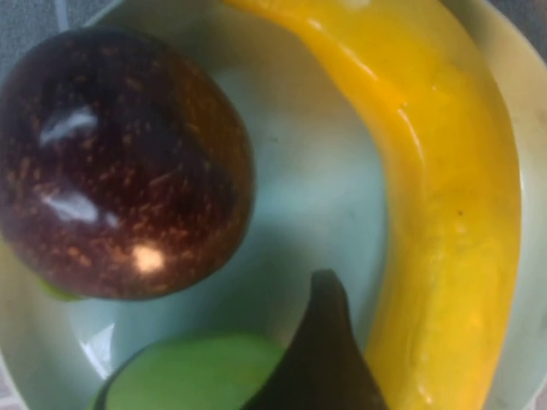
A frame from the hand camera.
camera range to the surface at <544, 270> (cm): 16.0
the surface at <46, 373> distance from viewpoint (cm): 14.5
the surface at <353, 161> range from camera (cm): 15.4
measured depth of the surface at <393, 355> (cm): 12.3
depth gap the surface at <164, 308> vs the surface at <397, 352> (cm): 2.8
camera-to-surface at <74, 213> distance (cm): 10.0
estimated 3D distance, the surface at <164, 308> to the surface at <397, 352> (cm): 6.7
